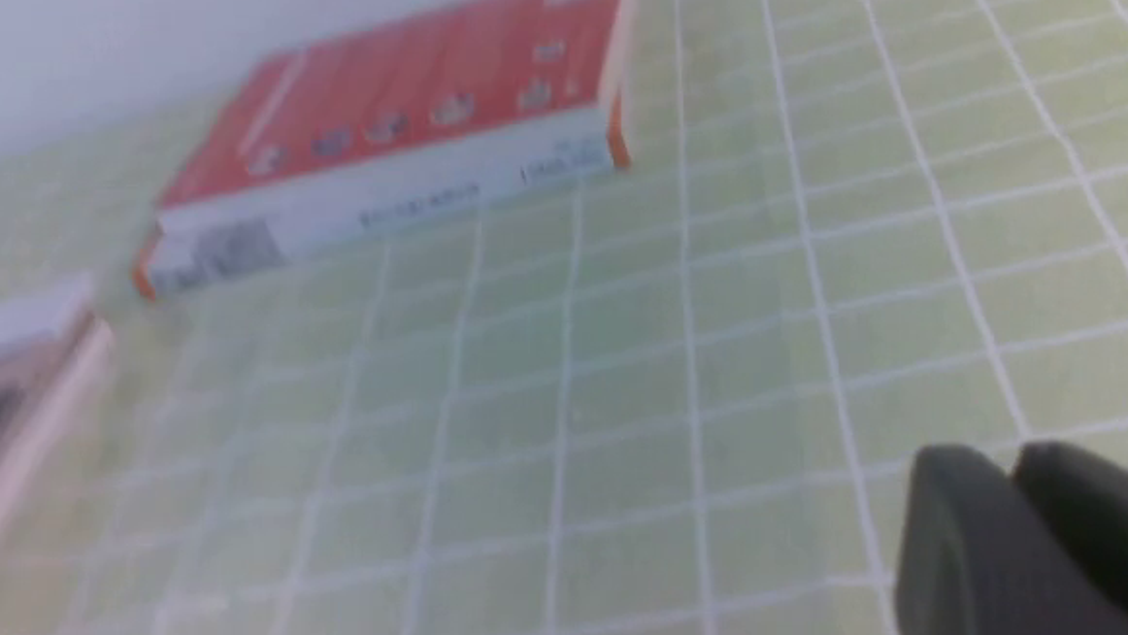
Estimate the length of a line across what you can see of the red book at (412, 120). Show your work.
Real span ≈ 25.2 cm
Endpoints: (163, 192), (628, 59)
Span in the image = sqrt((628 - 163)^2 + (192 - 59)^2) = 484 px
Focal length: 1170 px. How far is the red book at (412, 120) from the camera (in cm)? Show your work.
Distance = focal length * real span / span in the image = 1170 * 25.2 / 484 = 60.9 cm
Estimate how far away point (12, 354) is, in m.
0.54
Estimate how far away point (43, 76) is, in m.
0.83
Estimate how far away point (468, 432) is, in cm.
42.5
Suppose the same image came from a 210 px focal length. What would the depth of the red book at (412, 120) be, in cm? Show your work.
Distance = focal length * real span / span in the image = 210 * 25.2 / 484 = 10.9 cm
